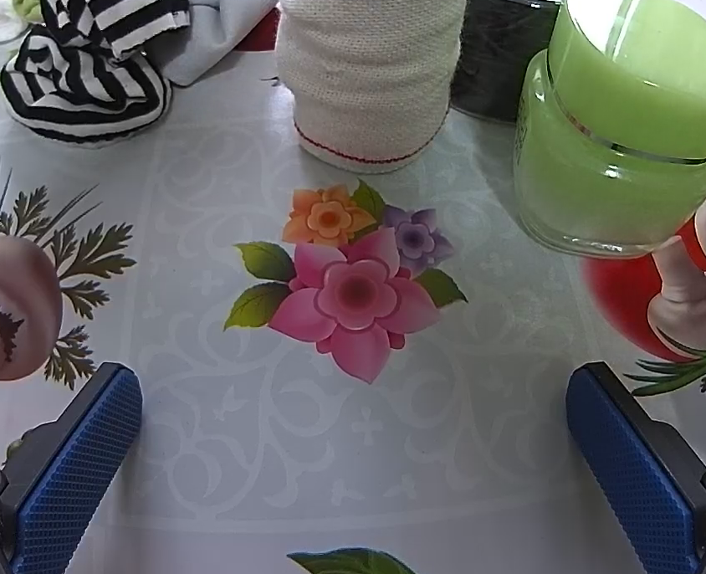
- How far into the scene is pixel column 398, row 463, counting from the camera?
- About 10.8 centimeters.
- camera to pixel column 536, row 197 longer than camera to pixel column 227, row 502?
- Yes.
- i need the depth for pixel column 492, row 563
- About 9.6 centimeters.
- So how far away from us is pixel column 221, row 389 in this picture?
- About 11.6 centimeters.
